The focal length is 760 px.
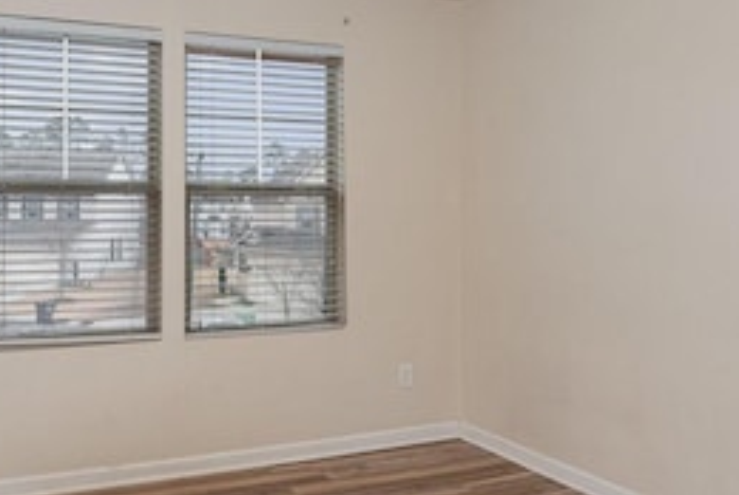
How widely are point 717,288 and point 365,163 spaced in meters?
1.70

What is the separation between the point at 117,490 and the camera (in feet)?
10.8

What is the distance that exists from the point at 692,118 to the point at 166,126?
2.19m

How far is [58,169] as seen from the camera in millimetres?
3225

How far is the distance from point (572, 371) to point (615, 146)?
41.0 inches

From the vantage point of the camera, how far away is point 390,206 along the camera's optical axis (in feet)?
13.6

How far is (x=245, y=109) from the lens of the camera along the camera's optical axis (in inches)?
147

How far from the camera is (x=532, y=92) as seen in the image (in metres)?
3.92

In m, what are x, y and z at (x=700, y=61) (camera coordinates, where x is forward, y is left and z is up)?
(3.17, -1.21, 0.72)

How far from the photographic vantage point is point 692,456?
3245 millimetres

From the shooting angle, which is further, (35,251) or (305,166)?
(305,166)

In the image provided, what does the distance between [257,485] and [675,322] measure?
1901 millimetres

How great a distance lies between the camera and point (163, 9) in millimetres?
3416

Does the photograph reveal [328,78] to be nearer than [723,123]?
No

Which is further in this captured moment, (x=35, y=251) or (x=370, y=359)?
(x=370, y=359)

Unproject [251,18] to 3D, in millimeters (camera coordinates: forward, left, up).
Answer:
(3657, 603, 1129)

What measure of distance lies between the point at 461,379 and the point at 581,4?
6.68 ft

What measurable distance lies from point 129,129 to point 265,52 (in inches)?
32.1

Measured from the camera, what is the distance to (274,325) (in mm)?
3826

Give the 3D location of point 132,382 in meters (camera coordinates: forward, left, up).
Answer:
(3.39, 1.12, -0.63)

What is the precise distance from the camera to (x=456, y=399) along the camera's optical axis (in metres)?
4.41
